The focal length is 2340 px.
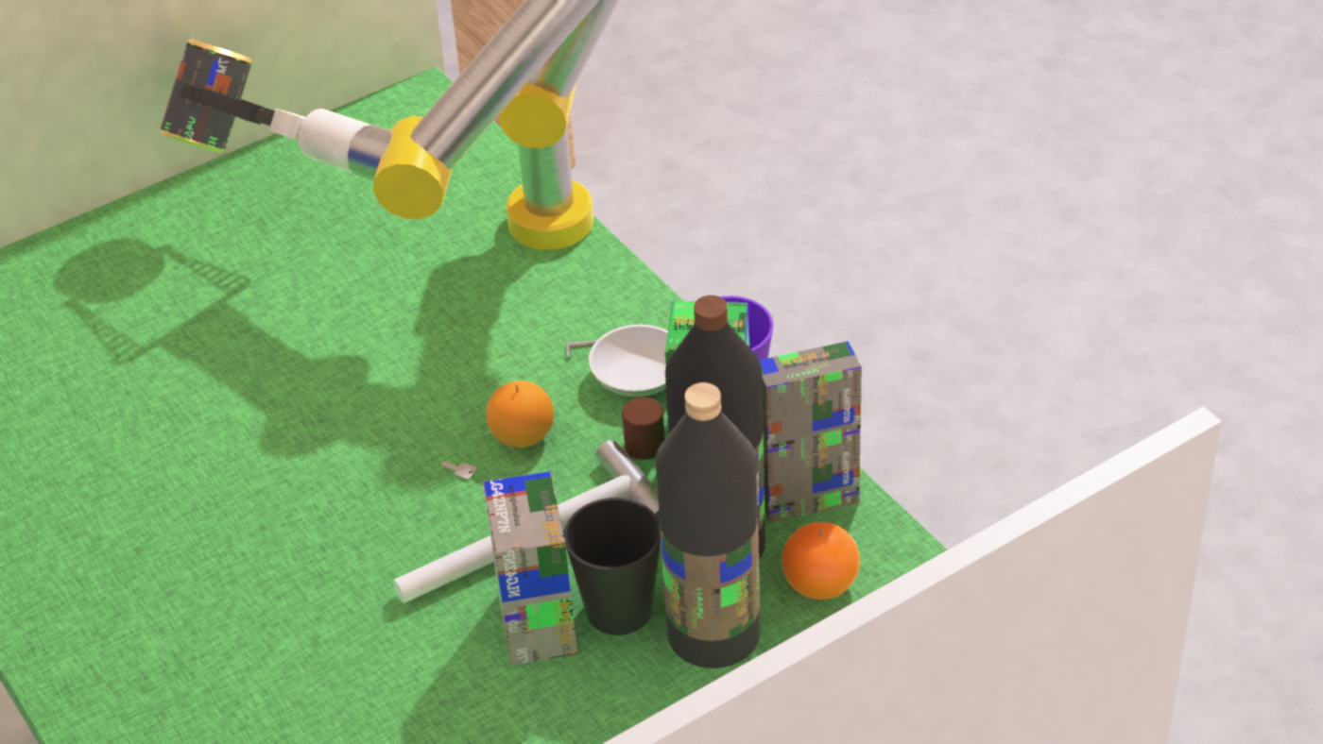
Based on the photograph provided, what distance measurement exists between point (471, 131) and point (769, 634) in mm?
608

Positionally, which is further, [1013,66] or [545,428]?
[1013,66]

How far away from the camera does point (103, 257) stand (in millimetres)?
2652

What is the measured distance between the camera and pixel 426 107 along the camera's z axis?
2830 millimetres

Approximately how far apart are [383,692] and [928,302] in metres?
1.72

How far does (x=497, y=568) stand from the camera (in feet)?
6.88

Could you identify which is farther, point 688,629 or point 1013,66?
point 1013,66

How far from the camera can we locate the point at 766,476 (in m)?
2.27

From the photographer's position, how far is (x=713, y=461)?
201.0 cm

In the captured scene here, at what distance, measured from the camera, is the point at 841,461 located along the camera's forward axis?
2.27m

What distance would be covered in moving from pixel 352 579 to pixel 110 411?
373mm

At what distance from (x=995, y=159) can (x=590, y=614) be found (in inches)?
76.80

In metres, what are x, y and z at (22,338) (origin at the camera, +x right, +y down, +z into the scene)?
(-0.697, -0.037, 2.557)

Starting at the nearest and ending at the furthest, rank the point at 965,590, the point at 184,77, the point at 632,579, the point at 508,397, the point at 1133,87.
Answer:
the point at 965,590 < the point at 632,579 < the point at 508,397 < the point at 184,77 < the point at 1133,87

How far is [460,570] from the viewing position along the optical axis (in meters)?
2.26

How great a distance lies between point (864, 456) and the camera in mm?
3461

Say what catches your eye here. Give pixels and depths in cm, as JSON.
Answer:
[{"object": "cup", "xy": [613, 546], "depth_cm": 222.5}, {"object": "key", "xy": [461, 470], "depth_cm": 237.5}]

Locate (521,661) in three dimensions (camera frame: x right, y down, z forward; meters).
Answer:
(-0.131, 0.271, 2.189)
